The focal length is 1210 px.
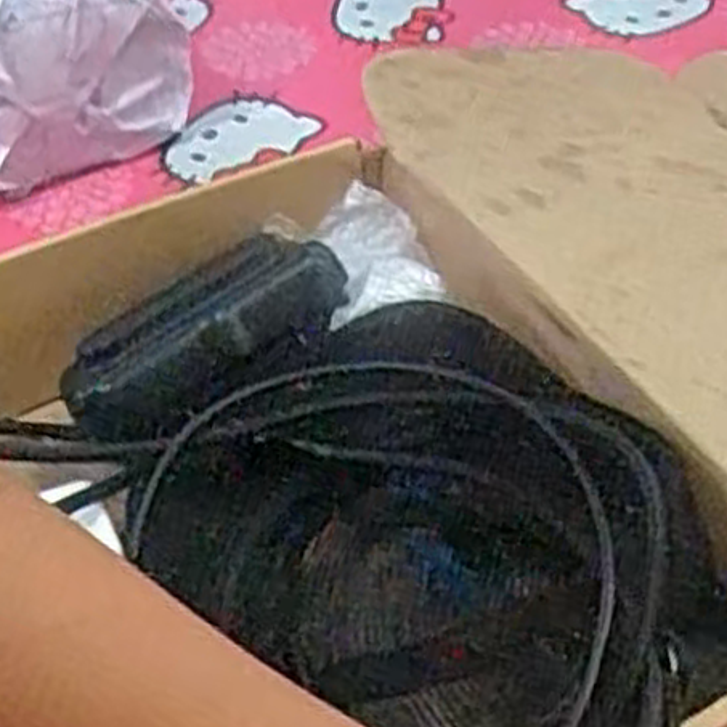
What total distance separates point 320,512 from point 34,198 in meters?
0.260

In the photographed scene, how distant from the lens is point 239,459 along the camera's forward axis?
1.379ft

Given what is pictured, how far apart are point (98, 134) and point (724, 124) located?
305 millimetres

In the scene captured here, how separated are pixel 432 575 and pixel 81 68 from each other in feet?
0.986

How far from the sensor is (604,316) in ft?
1.363

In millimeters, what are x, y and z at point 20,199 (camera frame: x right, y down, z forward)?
(-163, -78, 587)

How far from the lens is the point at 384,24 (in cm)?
69.3

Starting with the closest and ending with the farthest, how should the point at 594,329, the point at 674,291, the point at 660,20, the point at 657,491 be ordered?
the point at 657,491 → the point at 594,329 → the point at 674,291 → the point at 660,20

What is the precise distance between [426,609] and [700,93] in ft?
1.110

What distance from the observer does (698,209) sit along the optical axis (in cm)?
51.1

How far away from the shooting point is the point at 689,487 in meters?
0.358

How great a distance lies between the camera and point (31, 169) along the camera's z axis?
1.931 feet

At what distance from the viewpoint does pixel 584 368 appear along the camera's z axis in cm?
40.4

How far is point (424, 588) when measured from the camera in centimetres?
40.2

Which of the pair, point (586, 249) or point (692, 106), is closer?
point (586, 249)

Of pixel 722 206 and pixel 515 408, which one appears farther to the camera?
pixel 722 206

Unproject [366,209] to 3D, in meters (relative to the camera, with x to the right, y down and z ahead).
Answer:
(0.001, -0.062, 0.488)

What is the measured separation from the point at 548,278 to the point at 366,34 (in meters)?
0.320

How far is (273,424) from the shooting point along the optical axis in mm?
419

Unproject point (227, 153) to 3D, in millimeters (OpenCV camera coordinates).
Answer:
(-69, -107, 618)

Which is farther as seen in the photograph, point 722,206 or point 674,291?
point 722,206

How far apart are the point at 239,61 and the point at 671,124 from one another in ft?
0.815

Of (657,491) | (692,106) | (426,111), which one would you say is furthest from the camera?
(692,106)
